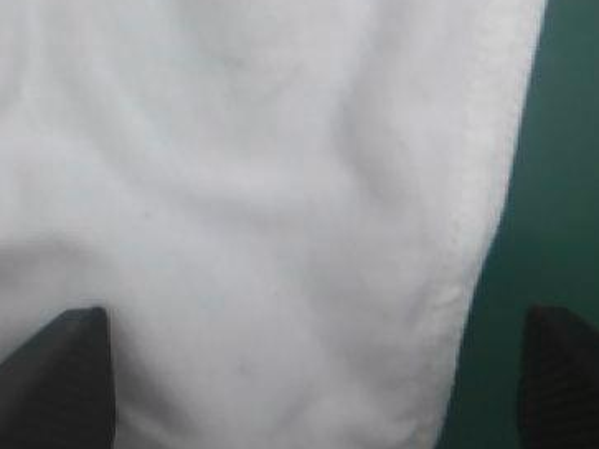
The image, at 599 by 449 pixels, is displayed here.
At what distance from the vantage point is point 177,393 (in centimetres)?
13.5

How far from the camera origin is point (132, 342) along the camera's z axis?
134 mm

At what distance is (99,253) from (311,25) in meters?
0.050

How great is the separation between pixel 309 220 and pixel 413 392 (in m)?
0.036

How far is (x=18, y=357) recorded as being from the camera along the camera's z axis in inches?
4.08

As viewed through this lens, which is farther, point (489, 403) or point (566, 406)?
point (489, 403)

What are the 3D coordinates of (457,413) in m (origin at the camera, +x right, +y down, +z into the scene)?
(0.029, 0.034, 0.153)

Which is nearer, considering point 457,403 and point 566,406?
point 566,406

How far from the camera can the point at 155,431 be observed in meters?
0.138

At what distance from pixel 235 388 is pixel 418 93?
0.057 metres

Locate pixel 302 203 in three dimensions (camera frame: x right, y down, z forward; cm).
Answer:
(0.1, -0.3, 13.4)

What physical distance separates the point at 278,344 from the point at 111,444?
3.0cm

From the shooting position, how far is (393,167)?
0.438 feet

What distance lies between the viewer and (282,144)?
0.134 m

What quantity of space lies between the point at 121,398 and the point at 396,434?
1.88 inches

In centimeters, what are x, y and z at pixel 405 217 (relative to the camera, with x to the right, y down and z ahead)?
(1.7, -0.1, 13.5)

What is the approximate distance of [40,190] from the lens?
0.426ft

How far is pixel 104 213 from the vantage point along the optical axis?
0.131 meters

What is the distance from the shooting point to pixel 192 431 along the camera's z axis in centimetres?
13.6

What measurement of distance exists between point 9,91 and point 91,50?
14 mm
